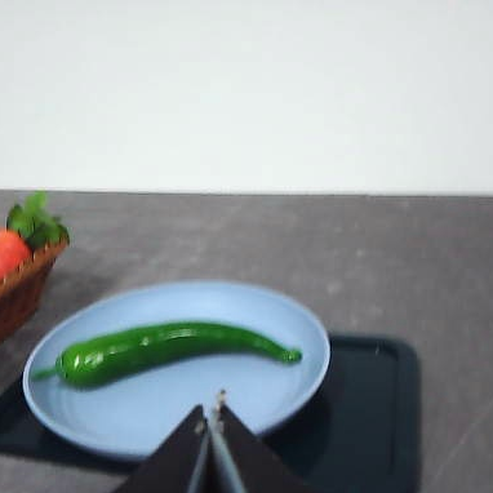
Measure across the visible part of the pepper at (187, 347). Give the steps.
Actual size ≈ 14.6 cm
Endpoints: (55, 364), (269, 338)
Apparent size = sqrt((269 - 55)^2 + (364 - 338)^2) = 216 px
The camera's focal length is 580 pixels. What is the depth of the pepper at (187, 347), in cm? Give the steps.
Depth = focal length * actual size / apparent size = 580 * 14.6 / 216 = 39.2 cm
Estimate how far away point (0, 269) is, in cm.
45.3
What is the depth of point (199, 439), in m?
0.110
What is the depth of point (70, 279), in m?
0.577
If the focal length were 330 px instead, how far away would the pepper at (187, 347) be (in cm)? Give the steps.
Depth = focal length * actual size / apparent size = 330 * 14.6 / 216 = 22.3 cm
